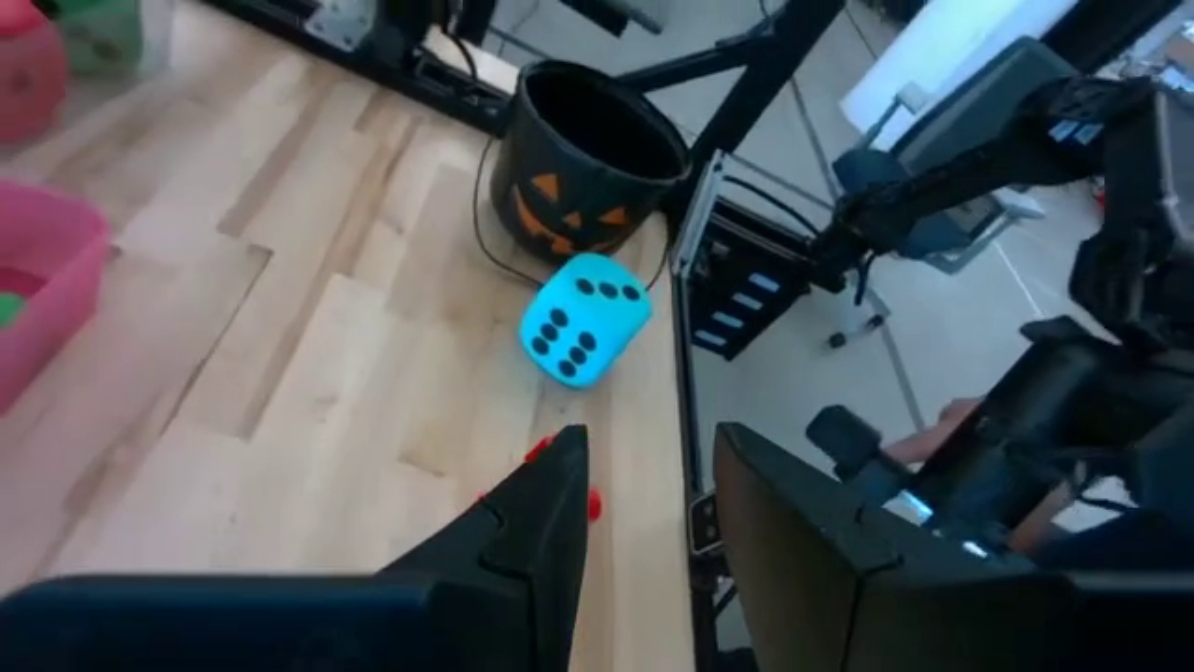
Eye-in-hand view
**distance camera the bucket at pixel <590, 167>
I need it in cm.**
49.1 cm

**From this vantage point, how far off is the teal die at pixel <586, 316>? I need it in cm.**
46.7 cm

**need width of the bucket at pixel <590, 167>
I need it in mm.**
154 mm

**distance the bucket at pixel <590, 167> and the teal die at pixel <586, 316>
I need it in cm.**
12.5 cm

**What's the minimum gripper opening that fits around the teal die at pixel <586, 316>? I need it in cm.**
10.7 cm

